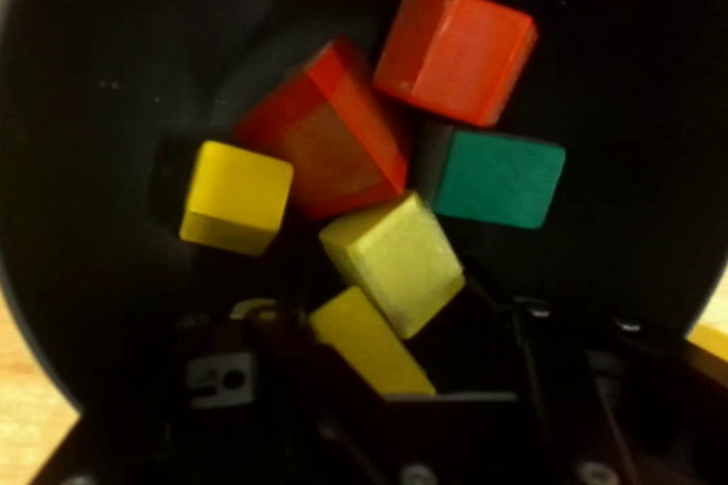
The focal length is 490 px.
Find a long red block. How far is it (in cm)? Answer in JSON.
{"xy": [321, 125], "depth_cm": 12.2}
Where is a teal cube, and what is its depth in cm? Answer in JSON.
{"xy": [501, 169], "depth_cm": 11.7}
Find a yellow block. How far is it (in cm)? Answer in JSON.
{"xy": [240, 179], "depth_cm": 12.4}
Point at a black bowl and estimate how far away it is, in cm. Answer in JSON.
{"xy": [115, 76], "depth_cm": 12.2}
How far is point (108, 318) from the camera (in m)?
0.127
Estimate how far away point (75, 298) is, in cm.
11.7
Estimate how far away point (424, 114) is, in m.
0.127
